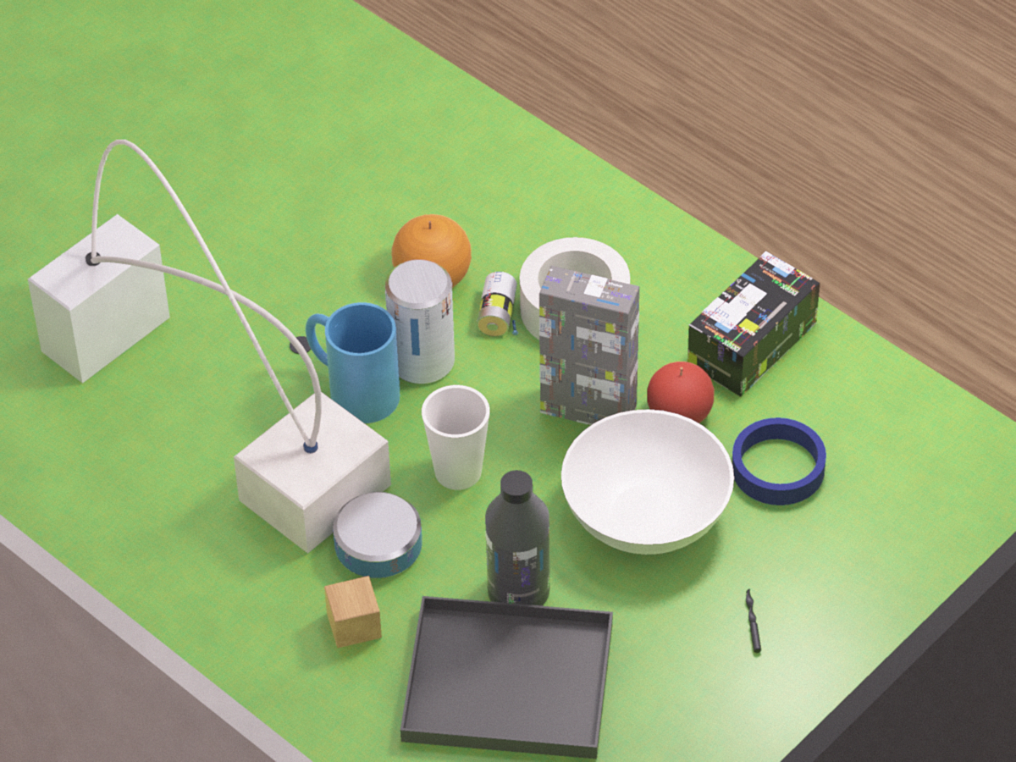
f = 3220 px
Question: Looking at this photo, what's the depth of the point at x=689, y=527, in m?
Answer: Approx. 3.13 m.

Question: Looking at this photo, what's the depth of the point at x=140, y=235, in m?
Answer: Approx. 3.25 m.

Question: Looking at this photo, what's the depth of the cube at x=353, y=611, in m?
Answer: Approx. 3.03 m.

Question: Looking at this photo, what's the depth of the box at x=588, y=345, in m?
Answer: Approx. 3.13 m.

